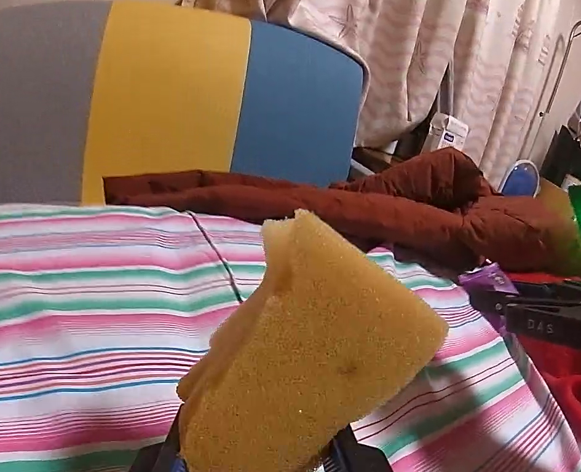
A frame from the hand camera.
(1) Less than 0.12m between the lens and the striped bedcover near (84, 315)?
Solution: nope
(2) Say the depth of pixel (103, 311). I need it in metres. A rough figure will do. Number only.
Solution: 0.26
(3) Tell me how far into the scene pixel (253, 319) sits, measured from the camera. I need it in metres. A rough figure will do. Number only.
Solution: 0.09
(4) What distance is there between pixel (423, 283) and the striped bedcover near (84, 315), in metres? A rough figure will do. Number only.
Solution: 0.41
